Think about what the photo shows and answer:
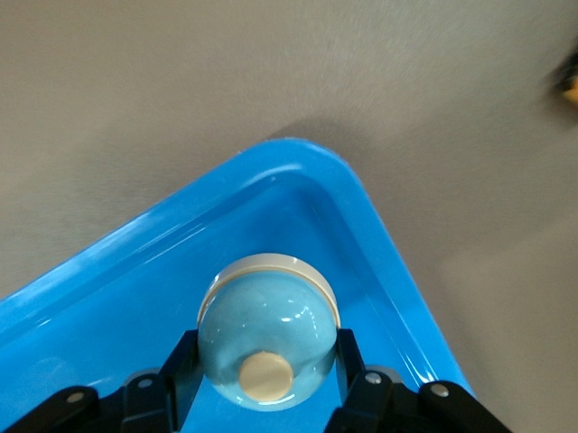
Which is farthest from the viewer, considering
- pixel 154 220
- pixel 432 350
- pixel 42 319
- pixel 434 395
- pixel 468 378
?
pixel 468 378

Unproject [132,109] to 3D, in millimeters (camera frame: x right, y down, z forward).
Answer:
(-79, -54, 172)

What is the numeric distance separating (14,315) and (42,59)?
126 mm

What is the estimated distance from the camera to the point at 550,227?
7.60 inches

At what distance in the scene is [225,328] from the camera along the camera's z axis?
130 millimetres

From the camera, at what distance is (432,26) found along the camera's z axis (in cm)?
16.3

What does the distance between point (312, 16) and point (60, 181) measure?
152mm

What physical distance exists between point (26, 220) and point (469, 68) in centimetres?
24.3

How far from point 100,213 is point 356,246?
0.14m

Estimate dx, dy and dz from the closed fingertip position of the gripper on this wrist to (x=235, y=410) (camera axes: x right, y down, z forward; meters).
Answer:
(-0.025, 0.065, 0.060)

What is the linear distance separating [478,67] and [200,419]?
260mm

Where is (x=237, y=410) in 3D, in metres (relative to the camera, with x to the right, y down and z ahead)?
(-0.034, 0.125, 0.224)

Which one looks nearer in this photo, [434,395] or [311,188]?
[434,395]

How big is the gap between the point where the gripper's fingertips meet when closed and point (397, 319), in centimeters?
6.6

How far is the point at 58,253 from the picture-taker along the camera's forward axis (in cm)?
19.3

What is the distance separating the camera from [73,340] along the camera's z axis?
8.16 inches

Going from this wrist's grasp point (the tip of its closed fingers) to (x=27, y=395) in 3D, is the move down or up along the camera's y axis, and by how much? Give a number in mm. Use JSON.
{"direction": "down", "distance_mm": 51}

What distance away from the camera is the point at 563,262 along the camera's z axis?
0.20 m

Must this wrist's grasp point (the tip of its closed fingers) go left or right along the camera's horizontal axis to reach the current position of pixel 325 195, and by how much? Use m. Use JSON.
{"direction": "right", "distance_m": 0.026}

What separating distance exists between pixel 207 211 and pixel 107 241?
0.05 m

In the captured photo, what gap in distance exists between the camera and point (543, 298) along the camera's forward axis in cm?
20.6

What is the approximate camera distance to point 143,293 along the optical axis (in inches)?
7.83

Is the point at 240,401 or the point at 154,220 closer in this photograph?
the point at 240,401

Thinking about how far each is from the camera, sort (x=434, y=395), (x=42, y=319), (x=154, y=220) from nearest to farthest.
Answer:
1. (x=434, y=395)
2. (x=154, y=220)
3. (x=42, y=319)

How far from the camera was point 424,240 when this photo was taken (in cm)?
19.4

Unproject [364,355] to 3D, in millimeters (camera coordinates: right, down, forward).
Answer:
(44, 84, 211)
